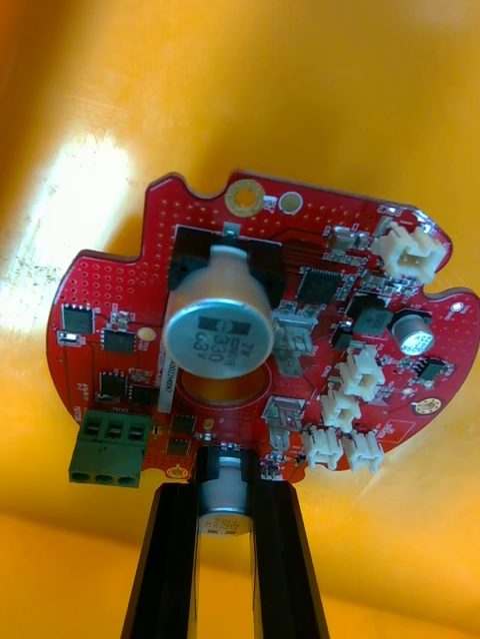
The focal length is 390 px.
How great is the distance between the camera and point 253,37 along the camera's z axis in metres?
0.074

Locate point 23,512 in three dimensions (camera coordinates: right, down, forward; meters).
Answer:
(-0.063, 0.061, 0.117)

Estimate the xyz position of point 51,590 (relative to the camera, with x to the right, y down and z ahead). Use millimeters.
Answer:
(-50, 79, 109)

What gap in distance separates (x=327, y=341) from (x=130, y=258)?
4.6 centimetres

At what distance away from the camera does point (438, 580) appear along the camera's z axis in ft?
0.510

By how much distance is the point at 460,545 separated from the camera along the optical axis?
0.146 metres

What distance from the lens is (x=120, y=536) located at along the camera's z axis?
0.126 meters

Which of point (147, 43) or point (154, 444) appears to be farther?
point (154, 444)

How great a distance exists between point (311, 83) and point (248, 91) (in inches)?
0.50

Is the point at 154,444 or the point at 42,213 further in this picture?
the point at 154,444

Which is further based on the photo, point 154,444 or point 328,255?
point 154,444

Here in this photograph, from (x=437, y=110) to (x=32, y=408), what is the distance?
0.394 feet

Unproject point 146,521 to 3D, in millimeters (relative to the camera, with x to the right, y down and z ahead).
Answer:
(-27, 68, 125)

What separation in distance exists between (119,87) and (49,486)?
0.108 meters

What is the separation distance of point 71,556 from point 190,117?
0.415 feet

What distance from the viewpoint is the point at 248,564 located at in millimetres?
138

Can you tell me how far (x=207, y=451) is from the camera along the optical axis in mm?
102

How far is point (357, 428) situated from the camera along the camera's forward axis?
10.5cm

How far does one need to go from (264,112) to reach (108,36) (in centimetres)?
3.2

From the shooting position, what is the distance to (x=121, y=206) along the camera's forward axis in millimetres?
84

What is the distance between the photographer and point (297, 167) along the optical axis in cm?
8.4
